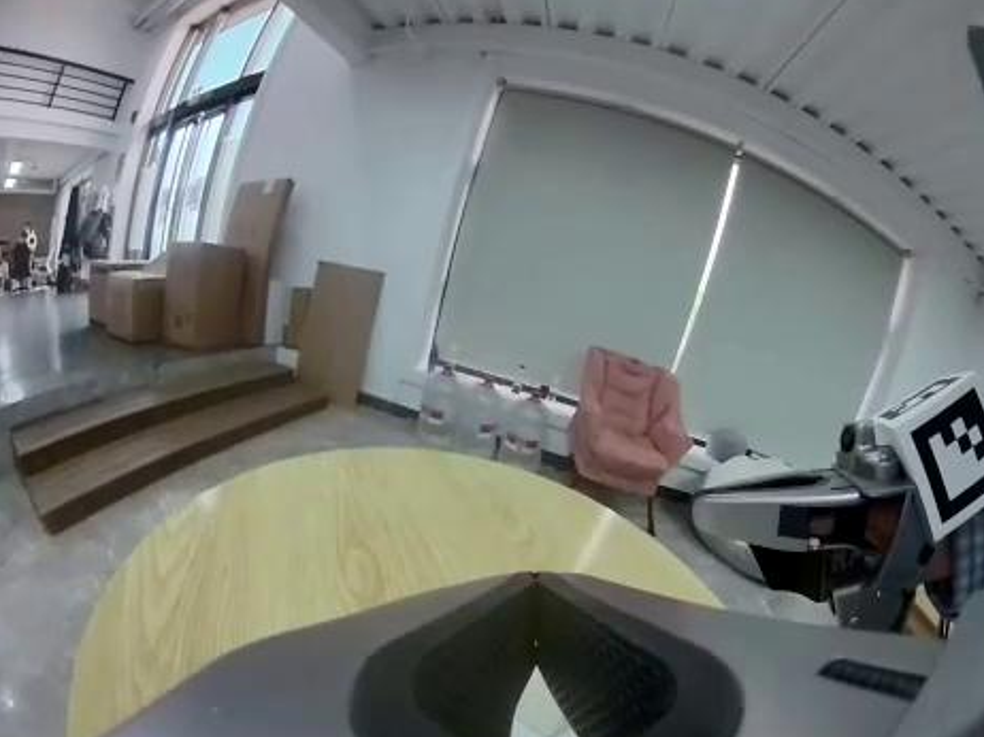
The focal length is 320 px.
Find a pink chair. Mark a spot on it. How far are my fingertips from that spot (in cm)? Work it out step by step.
Where the fingertips would meet: pixel (556, 563), depth: about 11.0 cm
Pink chair: pixel (629, 433), depth: about 176.8 cm
Ahead = object depth - fingertip depth = 176.8 - 11.0 = 165.8 cm
Right of the fingertips: about 52.7 cm
Down from the fingertips: about 4.5 cm
Distance = sqrt(ahead^2 + right^2 + down^2) = sqrt(165.8^2 + 52.7^2 + 4.5^2) = 174.0 cm
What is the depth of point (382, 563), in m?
0.248
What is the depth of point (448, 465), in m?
0.449
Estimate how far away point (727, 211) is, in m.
1.692
